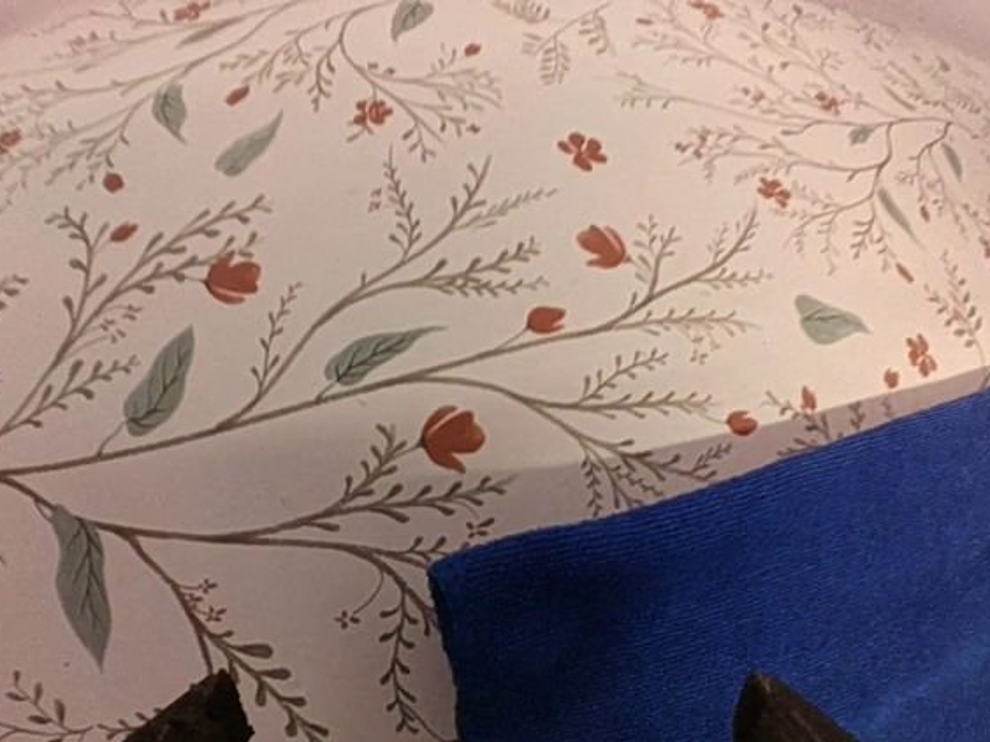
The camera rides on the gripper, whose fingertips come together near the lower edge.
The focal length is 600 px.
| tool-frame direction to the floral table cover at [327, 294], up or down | up |
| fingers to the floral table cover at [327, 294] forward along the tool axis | 8.9 centimeters |
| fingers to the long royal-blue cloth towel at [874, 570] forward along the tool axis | 4.3 centimeters |
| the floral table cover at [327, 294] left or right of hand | left |
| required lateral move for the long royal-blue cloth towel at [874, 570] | right |
